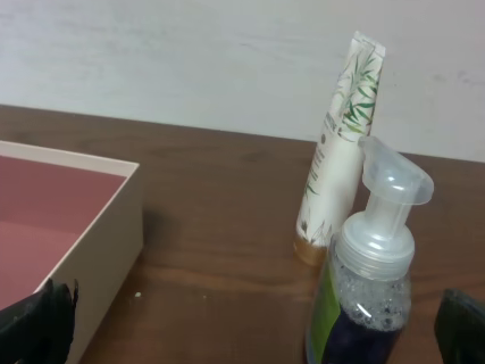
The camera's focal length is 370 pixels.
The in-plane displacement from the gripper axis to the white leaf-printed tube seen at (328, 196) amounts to 6.4 centimeters to the right and 7.3 centimeters down.
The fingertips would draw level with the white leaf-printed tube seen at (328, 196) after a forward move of 21.3 centimeters.
